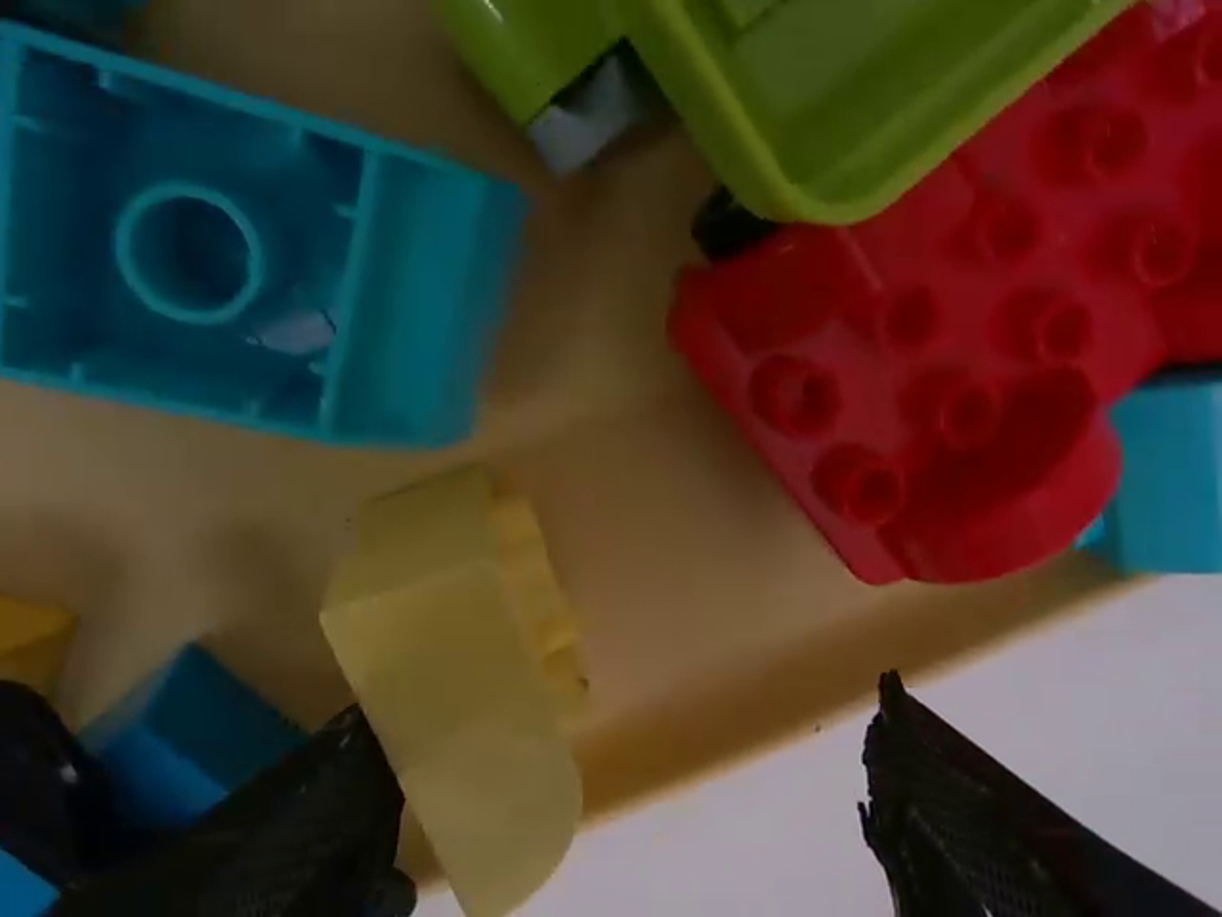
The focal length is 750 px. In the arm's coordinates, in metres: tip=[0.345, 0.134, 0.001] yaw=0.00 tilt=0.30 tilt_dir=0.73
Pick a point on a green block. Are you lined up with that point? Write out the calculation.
Green block: at (862, 107)
Where the gripper would land: (595, 642)
Gap right in the image ≈ 0.020 m
Gap up in the image ≈ 0.072 m
Image right, in the arm's axes = (cos(yaw), sin(yaw)) = (cos(0.00), sin(0.00)) = (1.000, 0.000)
Image up, in the arm's axes = (-sin(yaw), cos(yaw)) = (0.000, 1.000)
Move = gap right × image right + gap up × image up = 0.020 × (1.000, 0.000) + 0.072 × (0.000, 1.000) = (0.020, 0.072) m
Goal = tip + move = (0.345, 0.134) + (0.020, 0.072) = (0.365, 0.206) m
Length of the move = √(0.020² + 0.072²) = 0.075 m
Lined up (within 0.02 m)? 0.075 ≥ 0.02, so no
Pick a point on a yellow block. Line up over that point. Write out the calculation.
Yellow block: at (449, 658)
Where the gripper would land: (595, 642)
Gap right in the image ≈ -0.021 m
Gap up in the image ≈ 0.016 m (as if seen from straight overhead; perspective puts the point's pixel below the landing spot)
Image right, in the arm's axes = (cos(yaw), sin(yaw)) = (cos(0.00), sin(0.00)) = (1.000, 0.000)
Image up, in the arm's axes = (-sin(yaw), cos(yaw)) = (0.000, 1.000)
Move = gap right × image right + gap up × image up = -0.021 × (1.000, 0.000) + 0.016 × (0.000, 1.000) = (-0.021, 0.016) m
Goal = tip + move = (0.345, 0.134) + (-0.021, 0.016) = (0.324, 0.150) m
Length of the move = √((-0.021)² + 0.016²) = 0.026 m
Lined up already (within 0.02 m)? 0.026 ≥ 0.02, so no
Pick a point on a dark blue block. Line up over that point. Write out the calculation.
Dark blue block: at (193, 736)
Where the gripper would land: (595, 642)
Gap right in the image ≈ -0.055 m
Gap up in the image ≈ -0.002 m
Image right, in the arm's axes = (cos(yaw), sin(yaw)) = (cos(0.00), sin(0.00)) = (1.000, 0.000)
Image up, in the arm's axes = (-sin(yaw), cos(yaw)) = (0.000, 1.000)
Move = gap right × image right + gap up × image up = -0.055 × (1.000, 0.000) + (-0.002) × (0.000, 1.000) = (-0.055, -0.002) m
Goal = tip + move = (0.345, 0.134) + (-0.055, -0.002) = (0.290, 0.132) m
Length of the move = √((-0.055)² + (-0.002)²) = 0.055 m
Lined up already (within 0.02 m)? 0.055 ≥ 0.02, so no
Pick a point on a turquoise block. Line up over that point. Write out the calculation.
Turquoise block: at (413, 287)
Where the gripper would land: (595, 642)
Gap right in the image ≈ -0.023 m
Gap up in the image ≈ 0.055 m
Image right, in the arm's axes = (cos(yaw), sin(yaw)) = (cos(0.00), sin(0.00)) = (1.000, 0.000)
Image up, in the arm's axes = (-sin(yaw), cos(yaw)) = (0.000, 1.000)
Move = gap right × image right + gap up × image up = -0.023 × (1.000, 0.000) + 0.055 × (0.000, 1.000) = (-0.023, 0.055) m
Goal = tip + move = (0.345, 0.134) + (-0.023, 0.055) = (0.322, 0.189) m
Length of the move = √((-0.023)² + 0.055²) = 0.060 m
Lined up already (within 0.02 m)? 0.060 ≥ 0.02, so no
